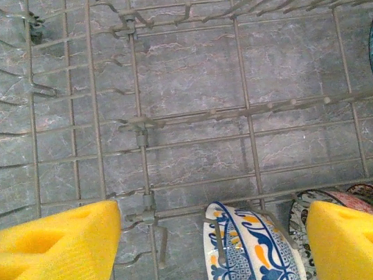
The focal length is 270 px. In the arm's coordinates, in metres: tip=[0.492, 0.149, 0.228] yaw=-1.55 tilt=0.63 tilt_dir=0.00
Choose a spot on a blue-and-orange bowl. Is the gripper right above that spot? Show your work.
Blue-and-orange bowl: pixel (249, 246)
Spot straight below the gripper: (212, 176)
Gap right in the picture ≈ 0.023 m
Gap up in the picture ≈ -0.038 m
Picture right, in the arm's axes = (cos(yaw), sin(yaw)) = (cos(-1.55), sin(-1.55)) = (0.021, -1.000)
Picture up, in the arm's axes = (-sin(yaw), cos(yaw)) = (1.000, 0.021)
Move = gap right × picture right + gap up × picture up = 0.023 × (0.021, -1.000) + (-0.038) × (1.000, 0.021) = (-0.038, -0.024) m
Target = tip + move = (0.492, 0.149) + (-0.038, -0.024) = (0.454, 0.125) m
Length of the move = √((-0.038)² + (-0.024)²) = 0.045 m
Lined up (within 0.02 m)? 0.045 ≥ 0.02, so no
